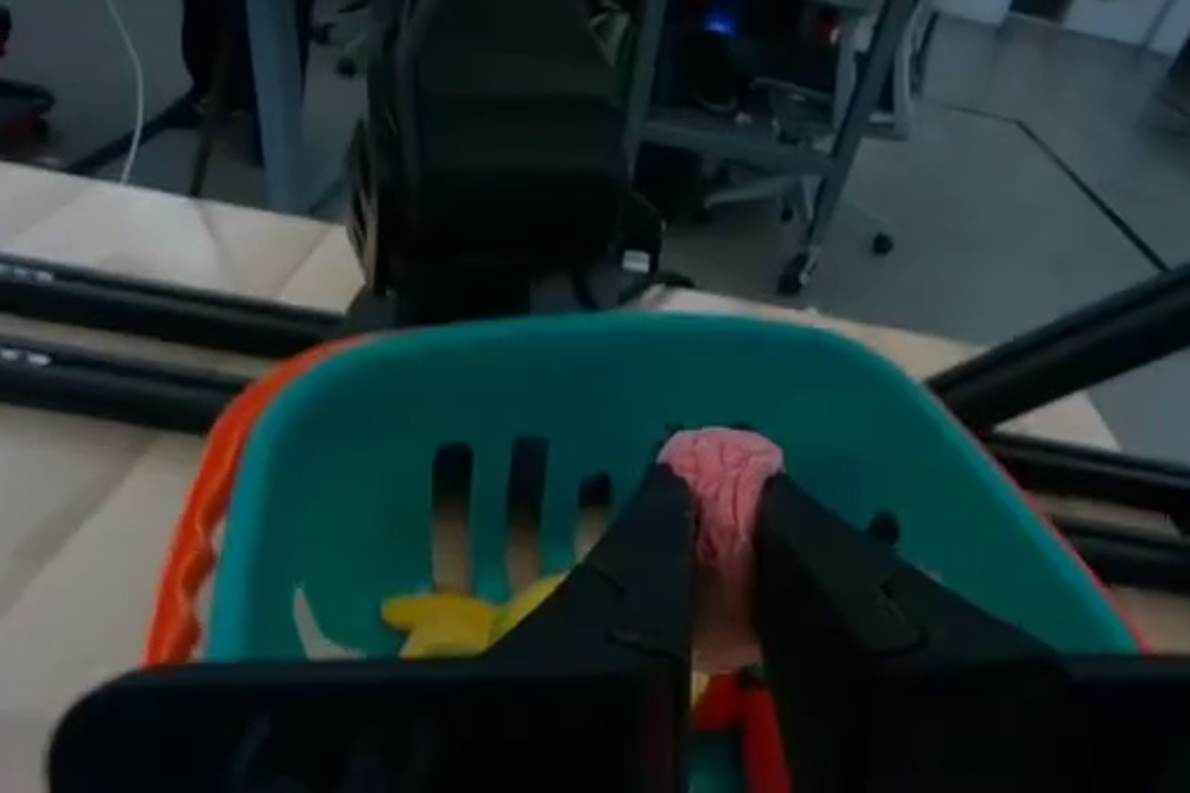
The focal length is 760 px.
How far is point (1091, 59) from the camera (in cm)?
578.9
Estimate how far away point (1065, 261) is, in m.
2.939
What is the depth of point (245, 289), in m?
0.386
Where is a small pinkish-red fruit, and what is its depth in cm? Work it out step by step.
Pixel: (717, 470)
Edges: (719, 429), (719, 673)
Size in pixels = 673 - 429 = 244 px
Actual size: about 3.4 cm
Depth = focal length * actual size / size in pixels = 760 * 3.4 / 244 = 10.6 cm
